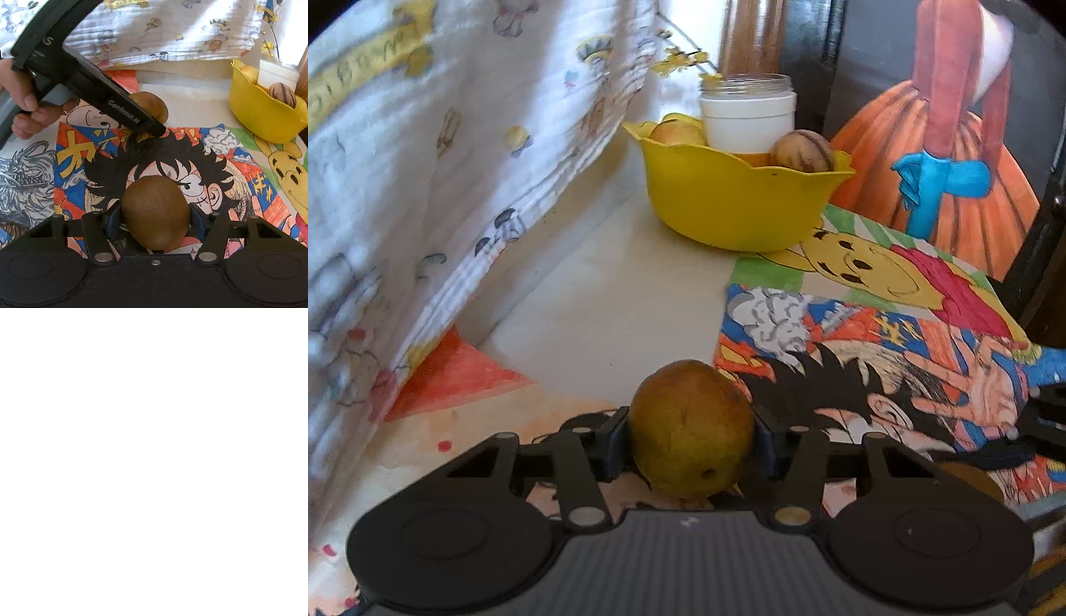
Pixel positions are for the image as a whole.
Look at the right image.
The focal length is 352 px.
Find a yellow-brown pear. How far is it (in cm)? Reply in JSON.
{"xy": [690, 427], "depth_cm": 11.1}
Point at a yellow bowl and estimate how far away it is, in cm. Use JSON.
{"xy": [735, 209], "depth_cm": 25.7}
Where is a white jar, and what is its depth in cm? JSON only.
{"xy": [749, 114], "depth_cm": 22.9}
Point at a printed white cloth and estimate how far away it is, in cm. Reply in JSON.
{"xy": [450, 166], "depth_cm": 10.9}
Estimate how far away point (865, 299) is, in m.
0.276
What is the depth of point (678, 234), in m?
0.315
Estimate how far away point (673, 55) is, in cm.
24.9
